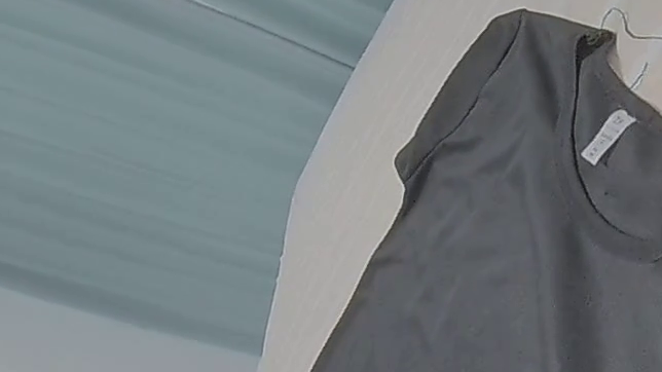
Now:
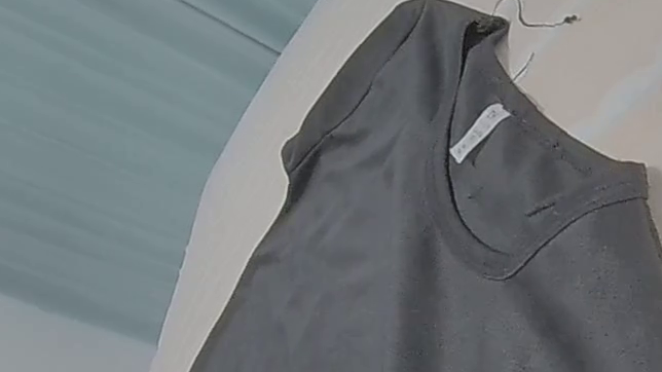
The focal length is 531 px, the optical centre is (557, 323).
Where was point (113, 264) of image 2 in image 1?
[205, 280]
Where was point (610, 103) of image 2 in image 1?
out of view
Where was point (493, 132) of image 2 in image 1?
[623, 135]
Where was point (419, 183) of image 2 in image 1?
[553, 183]
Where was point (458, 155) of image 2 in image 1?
[591, 157]
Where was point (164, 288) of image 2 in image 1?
[255, 299]
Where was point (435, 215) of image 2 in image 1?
[573, 210]
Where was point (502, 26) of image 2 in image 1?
[609, 38]
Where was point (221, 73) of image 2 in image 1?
[296, 91]
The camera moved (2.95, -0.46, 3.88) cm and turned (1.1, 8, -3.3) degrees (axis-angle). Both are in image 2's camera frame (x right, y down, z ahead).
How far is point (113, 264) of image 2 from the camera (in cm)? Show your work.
Match in image 1: (205, 280)
Lens distortion: too large to triangulate
Depth ≈ 178.7 cm
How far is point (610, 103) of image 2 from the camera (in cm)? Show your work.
Match in image 1: out of view, so can't triangulate
Depth ≈ 19.0 cm
